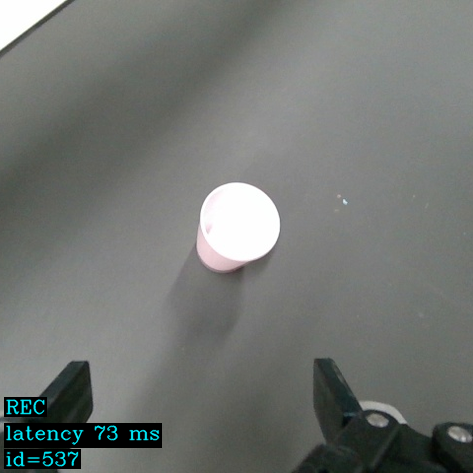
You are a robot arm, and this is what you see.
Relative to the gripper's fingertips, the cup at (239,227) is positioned 2 centimeters to the right, 6 centimeters up and 22 centimeters forward.
